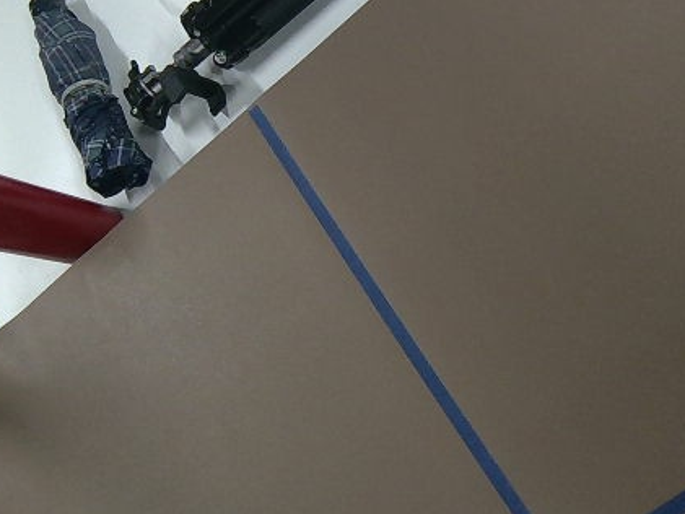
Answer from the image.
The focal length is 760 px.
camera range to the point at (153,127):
72.8 cm
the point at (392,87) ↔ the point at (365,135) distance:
4.1 cm
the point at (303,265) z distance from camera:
56.3 cm
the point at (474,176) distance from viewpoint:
51.8 cm
